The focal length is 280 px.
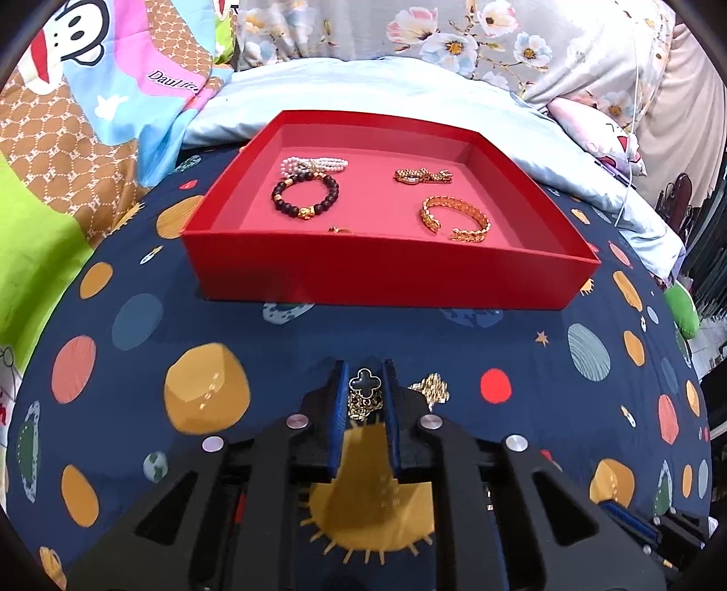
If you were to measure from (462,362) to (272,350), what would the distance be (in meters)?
0.097

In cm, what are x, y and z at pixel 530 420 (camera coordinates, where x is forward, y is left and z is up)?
(11.8, -8.8, -6.6)

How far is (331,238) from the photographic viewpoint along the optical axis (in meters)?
0.114

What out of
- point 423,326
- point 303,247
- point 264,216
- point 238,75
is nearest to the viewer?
point 303,247

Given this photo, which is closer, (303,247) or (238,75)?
(303,247)

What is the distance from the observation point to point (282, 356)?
0.423 feet

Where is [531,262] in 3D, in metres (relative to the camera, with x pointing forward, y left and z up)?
(0.128, -0.089, 0.017)

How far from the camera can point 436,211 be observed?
0.741 feet

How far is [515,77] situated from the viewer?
73.4 centimetres

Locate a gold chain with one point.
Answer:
(364, 403)

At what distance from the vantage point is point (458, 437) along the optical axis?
0.222 feet

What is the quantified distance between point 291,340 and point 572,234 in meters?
0.197

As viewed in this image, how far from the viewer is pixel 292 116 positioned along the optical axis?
26.2 centimetres

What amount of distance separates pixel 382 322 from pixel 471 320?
0.174 ft

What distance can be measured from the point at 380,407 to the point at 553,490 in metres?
0.083

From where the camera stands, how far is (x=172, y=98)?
0.847 ft

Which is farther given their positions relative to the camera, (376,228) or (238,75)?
(238,75)

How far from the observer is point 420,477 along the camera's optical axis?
64mm
